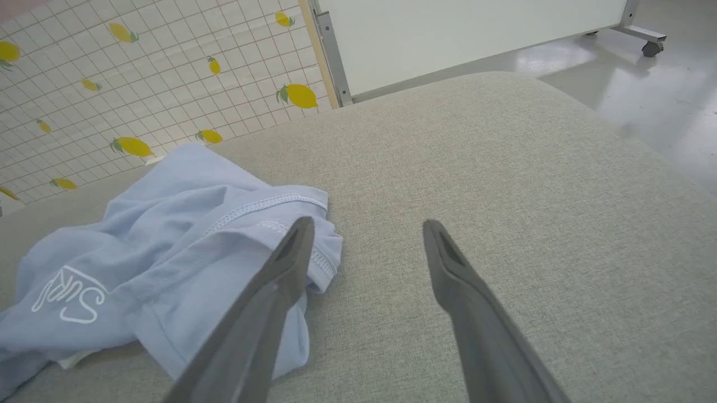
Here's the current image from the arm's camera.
Which of these two is further from the camera: the point at (x=143, y=15), the smooth white panel @ (x=448, y=33)?
(A) the point at (x=143, y=15)
(B) the smooth white panel @ (x=448, y=33)

(B)

At what distance from the camera does the castor @ (x=650, y=50) appear?
(A) 166.6 cm
(B) 98.3 cm

(B)

In three-dimensional space, how far apart are the castor @ (x=650, y=50) and the smooth white panel @ (x=448, y=33)?
(A) 111.9 cm
(B) 77.1 cm

(B)

how far away is the point at (x=476, y=61) from the camera in this shot
(A) 73.3 cm
(B) 108.4 cm

(B)

Figure out whether the point at (x=409, y=48) or the point at (x=384, y=240) is nearer the camera.
(A) the point at (x=384, y=240)
(B) the point at (x=409, y=48)

(A)

Looking at this photo, what's the depth of the point at (x=136, y=157)?
(A) 57.7 cm
(B) 93.2 cm

(B)

Give me the depth of the point at (x=291, y=41).
(A) 43.0 cm
(B) 77.5 cm
(C) 23.9 cm
(D) 139.5 cm

(B)

